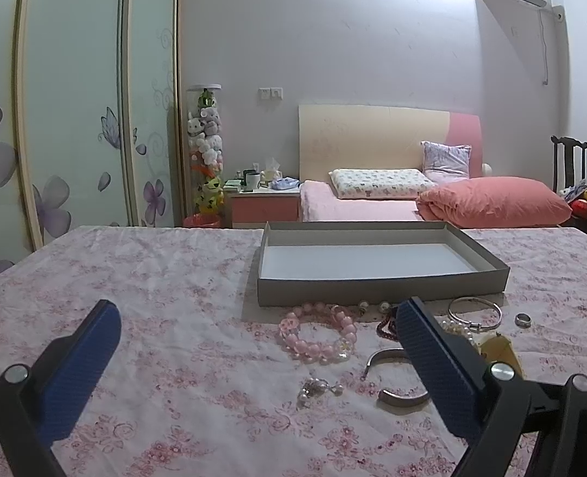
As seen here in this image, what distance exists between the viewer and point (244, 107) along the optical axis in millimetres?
2245

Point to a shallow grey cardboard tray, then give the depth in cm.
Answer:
[376,284], 36.2 cm

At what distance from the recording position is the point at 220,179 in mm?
2252

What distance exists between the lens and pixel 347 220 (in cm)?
163.5

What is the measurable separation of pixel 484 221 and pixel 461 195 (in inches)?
6.23

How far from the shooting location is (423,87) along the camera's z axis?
2226mm

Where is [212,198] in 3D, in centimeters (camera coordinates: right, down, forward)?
(-54.8, -27.3, 221.2)

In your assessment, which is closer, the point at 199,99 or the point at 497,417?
the point at 497,417

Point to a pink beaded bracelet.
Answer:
(318, 334)

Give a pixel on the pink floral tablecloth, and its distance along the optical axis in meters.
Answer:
[174,290], 0.393 meters

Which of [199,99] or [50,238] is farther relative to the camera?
[199,99]

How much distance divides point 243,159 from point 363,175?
0.871 m

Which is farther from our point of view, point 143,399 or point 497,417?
point 143,399

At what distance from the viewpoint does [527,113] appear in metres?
2.285

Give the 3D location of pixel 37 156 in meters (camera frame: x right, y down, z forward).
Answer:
(-0.832, -0.253, 0.829)

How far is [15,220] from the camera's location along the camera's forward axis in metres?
0.714

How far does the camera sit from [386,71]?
7.166 feet

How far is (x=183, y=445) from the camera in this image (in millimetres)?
188

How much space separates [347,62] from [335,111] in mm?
391

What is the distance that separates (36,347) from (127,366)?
0.362ft
